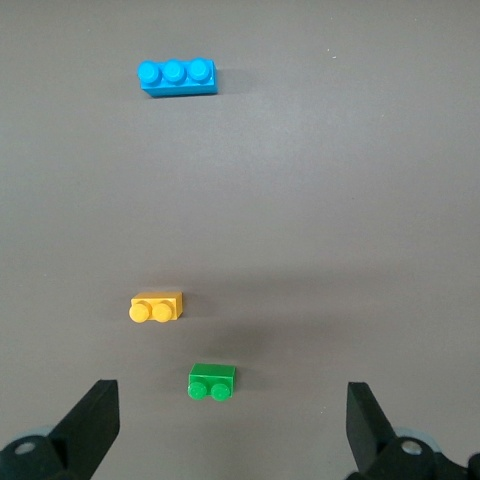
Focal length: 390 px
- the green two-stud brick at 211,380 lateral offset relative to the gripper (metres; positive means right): -0.057
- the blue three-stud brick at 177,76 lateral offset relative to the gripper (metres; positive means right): -0.091
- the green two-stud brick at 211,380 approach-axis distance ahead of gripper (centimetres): 36.2
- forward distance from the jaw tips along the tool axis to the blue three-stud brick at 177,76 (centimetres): 33.6
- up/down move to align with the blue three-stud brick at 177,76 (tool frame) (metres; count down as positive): -0.242
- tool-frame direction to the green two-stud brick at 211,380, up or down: down
